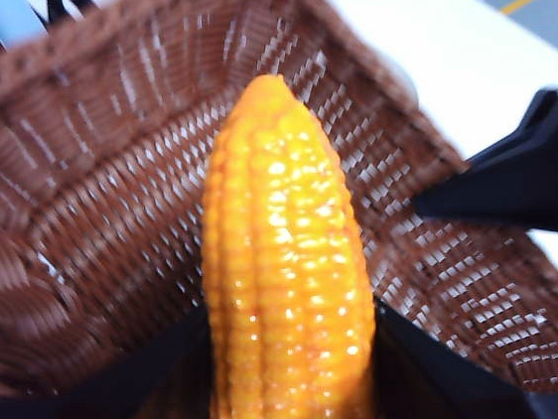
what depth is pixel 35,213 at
22.7 centimeters
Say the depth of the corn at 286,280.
10.1 centimeters
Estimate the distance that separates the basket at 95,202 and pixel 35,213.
2.8 centimeters
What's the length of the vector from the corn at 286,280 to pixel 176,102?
17.6 centimeters
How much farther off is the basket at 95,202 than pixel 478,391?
15.7 centimeters
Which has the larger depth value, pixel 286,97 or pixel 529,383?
pixel 529,383
